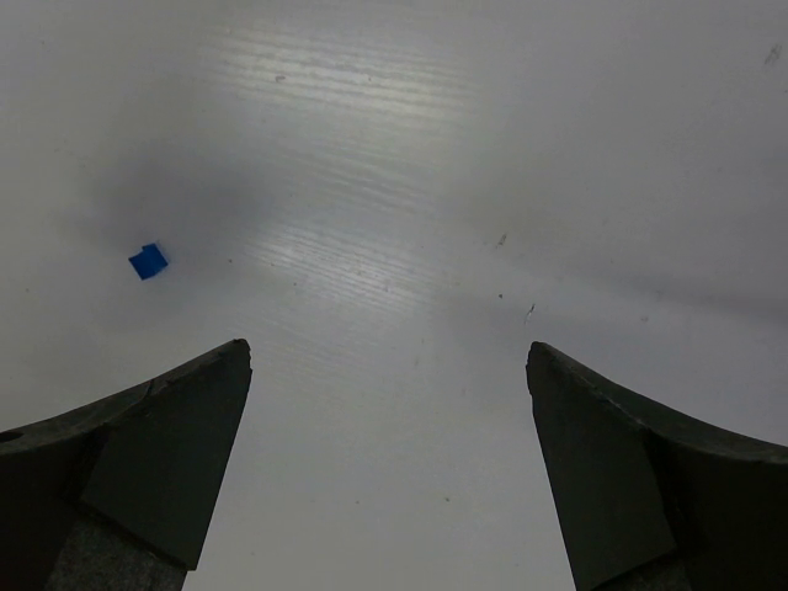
the small blue lego separation from fingertips:
20.5 centimeters.
